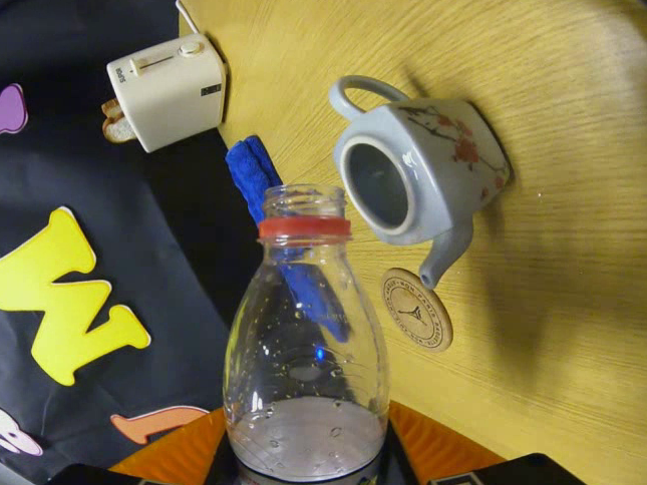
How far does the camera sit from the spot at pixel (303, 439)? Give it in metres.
0.080 m

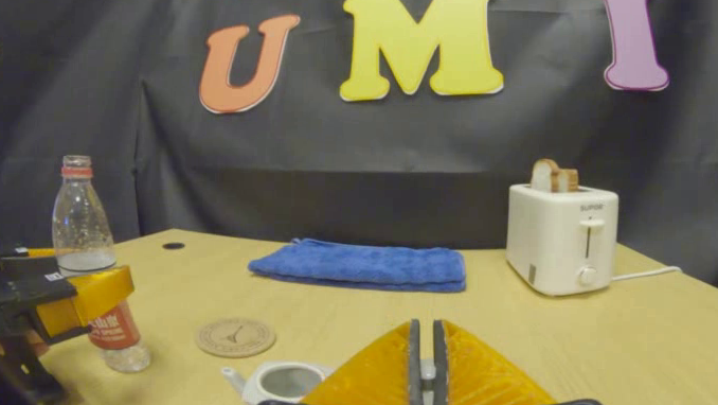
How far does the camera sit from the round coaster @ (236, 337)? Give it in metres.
0.350 m

